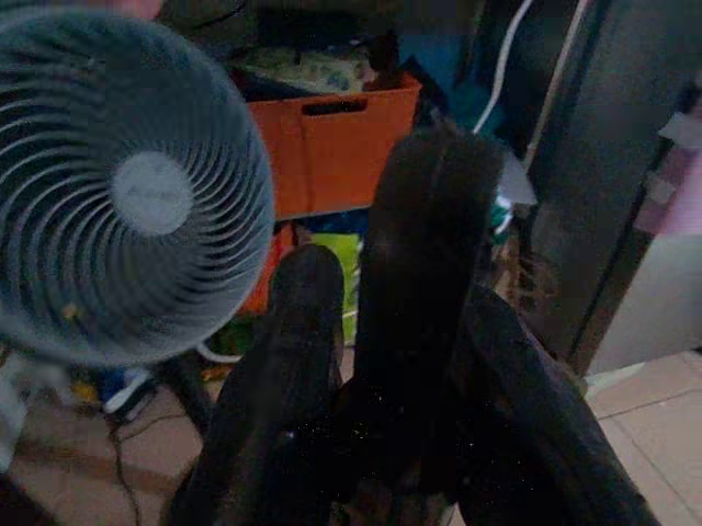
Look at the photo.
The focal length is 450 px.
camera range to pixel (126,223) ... 31.5cm
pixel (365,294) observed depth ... 6.1cm
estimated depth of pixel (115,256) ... 31.5cm
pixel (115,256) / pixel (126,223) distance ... 2.5cm
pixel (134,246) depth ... 32.6cm
